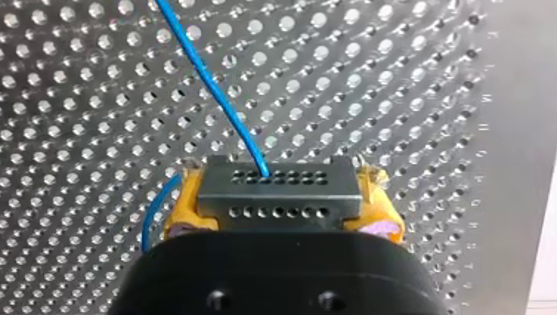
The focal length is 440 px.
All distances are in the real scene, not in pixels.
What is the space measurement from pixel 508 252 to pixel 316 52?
0.765 ft

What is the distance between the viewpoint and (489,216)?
0.355 meters

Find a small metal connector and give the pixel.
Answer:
(277, 191)

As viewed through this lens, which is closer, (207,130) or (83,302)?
(207,130)

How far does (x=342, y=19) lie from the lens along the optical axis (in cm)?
29.0

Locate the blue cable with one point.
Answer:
(203, 68)

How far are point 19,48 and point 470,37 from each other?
0.989ft

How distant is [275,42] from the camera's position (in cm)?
29.6

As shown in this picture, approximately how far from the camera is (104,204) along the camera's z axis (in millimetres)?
360

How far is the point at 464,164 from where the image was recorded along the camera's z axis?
1.105ft

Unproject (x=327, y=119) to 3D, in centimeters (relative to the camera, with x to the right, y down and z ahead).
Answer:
(3.6, -2.8, 32.5)

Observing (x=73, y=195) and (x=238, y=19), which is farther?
(x=73, y=195)

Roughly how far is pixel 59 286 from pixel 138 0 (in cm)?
27.0

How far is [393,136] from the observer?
0.333m

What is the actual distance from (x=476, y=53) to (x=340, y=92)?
9.3 centimetres

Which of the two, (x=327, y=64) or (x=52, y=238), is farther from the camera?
(x=52, y=238)

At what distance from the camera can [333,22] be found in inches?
11.45

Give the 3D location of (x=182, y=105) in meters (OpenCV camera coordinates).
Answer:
(-0.067, -0.036, 0.313)

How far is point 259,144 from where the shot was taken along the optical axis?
32.9cm
